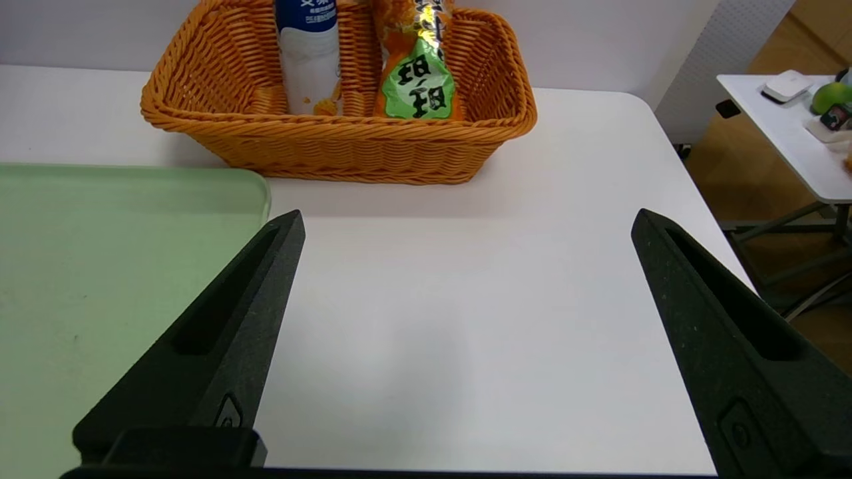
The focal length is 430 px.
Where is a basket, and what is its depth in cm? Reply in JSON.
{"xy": [214, 98], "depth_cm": 38.7}
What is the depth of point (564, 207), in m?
0.399
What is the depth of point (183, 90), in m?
0.346
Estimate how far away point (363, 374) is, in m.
0.283
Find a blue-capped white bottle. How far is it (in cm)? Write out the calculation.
Location: (315, 84)
Edge pixels: (280, 59), (339, 54)
Size in pixels = sqrt((339 - 280)^2 + (59 - 54)^2) = 59 px
Real size ≈ 4.6 cm
Depth = focal length * real size / size in pixels = 430 * 4.6 / 59 = 33.5 cm
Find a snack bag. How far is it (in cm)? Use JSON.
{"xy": [418, 94], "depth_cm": 36.1}
